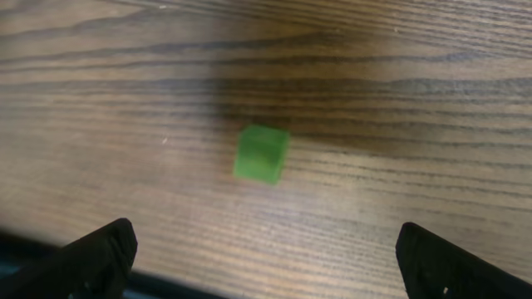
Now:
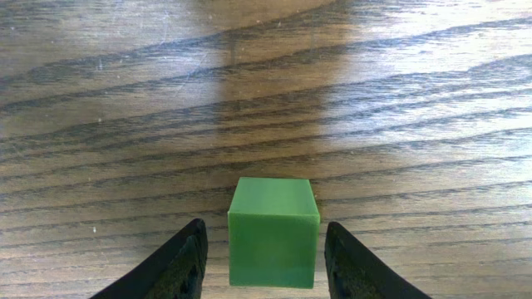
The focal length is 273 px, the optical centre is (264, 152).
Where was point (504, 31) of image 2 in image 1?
[413, 62]
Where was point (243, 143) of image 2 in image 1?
[255, 104]
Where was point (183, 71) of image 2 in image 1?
[229, 58]
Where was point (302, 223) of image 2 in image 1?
[274, 147]
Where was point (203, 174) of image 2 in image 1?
[230, 119]
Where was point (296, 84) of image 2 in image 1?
[289, 75]
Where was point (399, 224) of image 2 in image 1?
[340, 171]
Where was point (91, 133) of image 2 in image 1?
[173, 84]
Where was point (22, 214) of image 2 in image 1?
[127, 125]
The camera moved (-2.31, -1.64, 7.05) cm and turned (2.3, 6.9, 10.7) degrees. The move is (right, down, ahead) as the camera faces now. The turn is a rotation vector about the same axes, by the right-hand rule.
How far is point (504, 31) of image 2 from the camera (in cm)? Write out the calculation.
Match in image 1: (413, 62)
Lens distortion: small
With the camera's turn undone = (413, 62) rotated by (-2.3, -6.9, -10.7) degrees = (355, 57)
Parallax in x = 355 - 504 = -149 px
Pixels from centre = 355 - 264 = 91 px
Depth = (focal length * move right - pixels from centre * move ahead) / parallax = (273 * (-2.31) - 91 * 7.05) / (-149) = (-630.63 - 641.55) / (-149) = -1272.18 / (-149) = 8.5 cm
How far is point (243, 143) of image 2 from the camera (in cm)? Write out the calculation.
Match in image 1: (255, 104)
Lens distortion: small
With the camera's turn undone = (255, 104) rotated by (-2.3, -6.9, -10.7) degrees = (214, 120)
Parallax in x = 214 - 243 = -29 px
Pixels from centre = 214 - 264 = -50 px
Depth = (focal length * move right - pixels from centre * move ahead) / parallax = (273 * (-2.31) - (-50) * 7.05) / (-29) = (-630.63 - (-352.5)) / (-29) = -278.13 / (-29) = 9.6 cm
